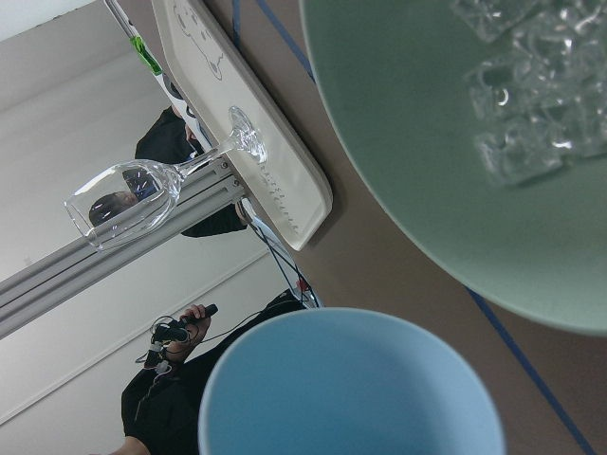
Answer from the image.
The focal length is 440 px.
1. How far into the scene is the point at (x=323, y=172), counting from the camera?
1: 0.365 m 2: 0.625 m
1: 0.365 m
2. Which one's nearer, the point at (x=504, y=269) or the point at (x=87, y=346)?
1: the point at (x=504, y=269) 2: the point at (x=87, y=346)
1: the point at (x=504, y=269)
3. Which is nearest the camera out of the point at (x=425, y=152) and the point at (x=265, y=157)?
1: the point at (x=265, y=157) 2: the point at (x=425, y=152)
2: the point at (x=425, y=152)
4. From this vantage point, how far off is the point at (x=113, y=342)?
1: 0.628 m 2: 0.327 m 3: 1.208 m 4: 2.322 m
4: 2.322 m
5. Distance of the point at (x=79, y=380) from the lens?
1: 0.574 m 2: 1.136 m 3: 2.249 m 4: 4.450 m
3: 2.249 m
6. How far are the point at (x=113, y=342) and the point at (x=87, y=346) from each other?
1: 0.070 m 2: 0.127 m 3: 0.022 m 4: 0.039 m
2: 0.127 m
